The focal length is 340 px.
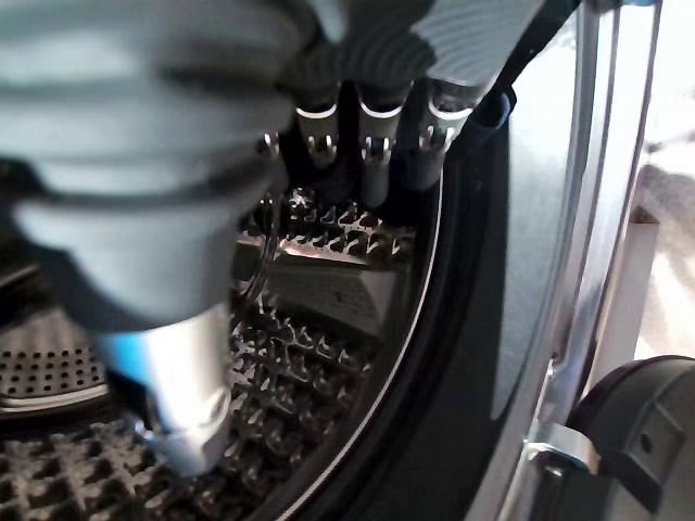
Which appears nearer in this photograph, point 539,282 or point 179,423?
point 179,423

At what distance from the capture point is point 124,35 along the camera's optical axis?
0.038 metres

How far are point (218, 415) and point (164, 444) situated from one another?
0.038 feet

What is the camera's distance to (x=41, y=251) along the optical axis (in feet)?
0.169

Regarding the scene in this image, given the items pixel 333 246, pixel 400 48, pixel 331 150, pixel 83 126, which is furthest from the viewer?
pixel 333 246

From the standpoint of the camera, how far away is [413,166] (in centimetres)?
13.5

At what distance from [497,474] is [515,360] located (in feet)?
0.154

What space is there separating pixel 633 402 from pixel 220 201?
0.234 m

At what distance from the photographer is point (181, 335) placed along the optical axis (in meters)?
0.062

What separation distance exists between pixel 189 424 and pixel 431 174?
11.8 centimetres

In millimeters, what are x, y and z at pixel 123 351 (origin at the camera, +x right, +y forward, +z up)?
(-37, 61, -13)

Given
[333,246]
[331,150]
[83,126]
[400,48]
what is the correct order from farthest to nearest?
[333,246]
[331,150]
[400,48]
[83,126]

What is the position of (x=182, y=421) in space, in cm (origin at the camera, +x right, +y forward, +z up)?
(-3.0, 7.0, -2.9)

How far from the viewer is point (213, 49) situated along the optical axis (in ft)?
0.143

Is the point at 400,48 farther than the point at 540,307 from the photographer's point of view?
No

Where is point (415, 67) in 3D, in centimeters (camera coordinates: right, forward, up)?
(1.8, 7.3, 4.5)

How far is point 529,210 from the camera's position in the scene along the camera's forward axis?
0.516ft

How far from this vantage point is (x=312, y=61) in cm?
6.6

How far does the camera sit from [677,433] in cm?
17.5

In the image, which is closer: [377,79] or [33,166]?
[33,166]

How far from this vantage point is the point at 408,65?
72mm

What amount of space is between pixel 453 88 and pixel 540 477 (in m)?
0.167

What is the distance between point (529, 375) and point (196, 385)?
13.8 centimetres
